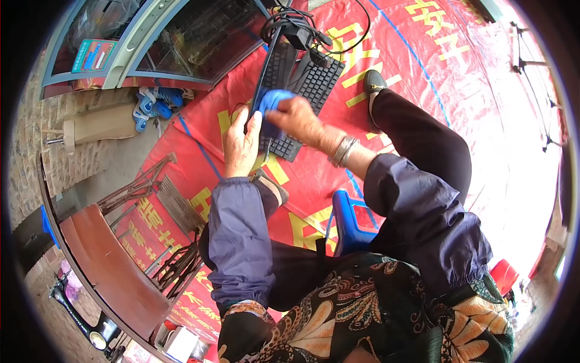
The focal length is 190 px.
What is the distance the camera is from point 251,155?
0.985 ft

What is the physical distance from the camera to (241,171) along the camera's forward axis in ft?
0.972

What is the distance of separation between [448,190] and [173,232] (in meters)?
1.417

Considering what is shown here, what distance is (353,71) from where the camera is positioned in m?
0.575

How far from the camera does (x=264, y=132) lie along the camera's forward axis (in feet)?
2.215

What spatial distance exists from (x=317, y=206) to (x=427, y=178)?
606mm

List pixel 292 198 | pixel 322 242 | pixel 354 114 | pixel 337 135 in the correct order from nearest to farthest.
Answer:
1. pixel 337 135
2. pixel 322 242
3. pixel 354 114
4. pixel 292 198

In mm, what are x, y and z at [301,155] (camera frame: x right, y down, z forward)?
(34, -116, 726)

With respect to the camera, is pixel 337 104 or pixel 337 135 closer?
pixel 337 135

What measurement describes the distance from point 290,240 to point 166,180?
72.0cm

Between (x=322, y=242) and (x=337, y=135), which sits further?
(x=322, y=242)

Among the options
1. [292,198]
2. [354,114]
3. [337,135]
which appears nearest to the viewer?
[337,135]

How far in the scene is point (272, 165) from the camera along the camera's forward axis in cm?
75.8

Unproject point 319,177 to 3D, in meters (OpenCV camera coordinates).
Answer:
(0.107, -0.029, 0.744)

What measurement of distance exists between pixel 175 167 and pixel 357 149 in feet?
3.081

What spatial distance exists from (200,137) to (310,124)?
657 mm

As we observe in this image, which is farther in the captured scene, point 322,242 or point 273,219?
point 273,219

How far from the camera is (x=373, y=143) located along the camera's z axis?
2.167 ft

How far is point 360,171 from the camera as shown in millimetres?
265

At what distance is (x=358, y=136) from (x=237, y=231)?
0.566 metres

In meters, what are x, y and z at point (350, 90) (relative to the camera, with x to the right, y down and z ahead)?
(0.215, -0.352, 0.606)

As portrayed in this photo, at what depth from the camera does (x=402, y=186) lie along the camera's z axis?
0.674 feet

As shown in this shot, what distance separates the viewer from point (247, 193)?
0.966ft
